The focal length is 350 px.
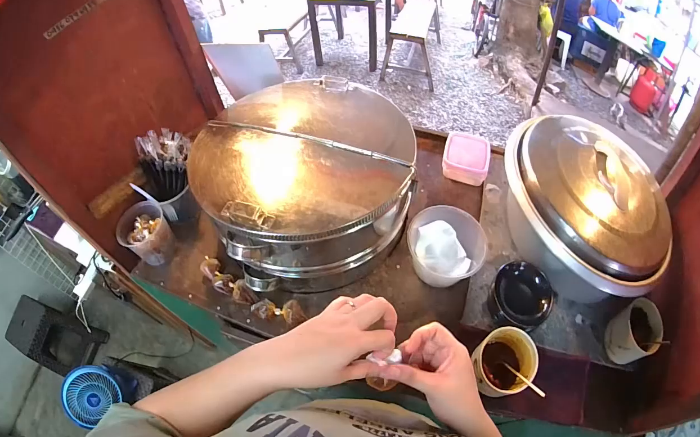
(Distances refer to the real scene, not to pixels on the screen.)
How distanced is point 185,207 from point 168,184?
7.4cm

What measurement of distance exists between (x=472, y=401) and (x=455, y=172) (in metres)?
0.543

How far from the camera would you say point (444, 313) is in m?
0.607

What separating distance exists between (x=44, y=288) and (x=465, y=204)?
1.955 meters

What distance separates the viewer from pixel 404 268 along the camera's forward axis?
66.7 centimetres

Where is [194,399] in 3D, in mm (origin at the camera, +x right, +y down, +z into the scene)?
(-159, 189, 299)

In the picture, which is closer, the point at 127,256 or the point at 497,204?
the point at 127,256

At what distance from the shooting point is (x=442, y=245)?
26.06 inches

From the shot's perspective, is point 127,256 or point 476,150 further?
point 476,150

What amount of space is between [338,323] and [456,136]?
2.090ft

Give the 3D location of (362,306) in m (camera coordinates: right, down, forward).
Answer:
(0.014, 0.089, 0.347)

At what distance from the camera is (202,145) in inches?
23.23

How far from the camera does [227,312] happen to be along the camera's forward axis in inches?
24.07

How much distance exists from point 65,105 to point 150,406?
0.533 m

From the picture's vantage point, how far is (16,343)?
0.992 m

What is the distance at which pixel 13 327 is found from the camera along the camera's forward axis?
1048 mm

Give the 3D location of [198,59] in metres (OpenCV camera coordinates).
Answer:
(-0.356, -0.404, 0.734)

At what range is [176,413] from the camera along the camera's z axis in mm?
289

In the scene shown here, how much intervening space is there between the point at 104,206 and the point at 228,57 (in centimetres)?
45.3

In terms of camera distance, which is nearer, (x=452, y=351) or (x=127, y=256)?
(x=452, y=351)

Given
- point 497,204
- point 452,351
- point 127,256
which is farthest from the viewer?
point 497,204

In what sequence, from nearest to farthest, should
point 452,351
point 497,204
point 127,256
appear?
1. point 452,351
2. point 127,256
3. point 497,204

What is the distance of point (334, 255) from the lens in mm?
622
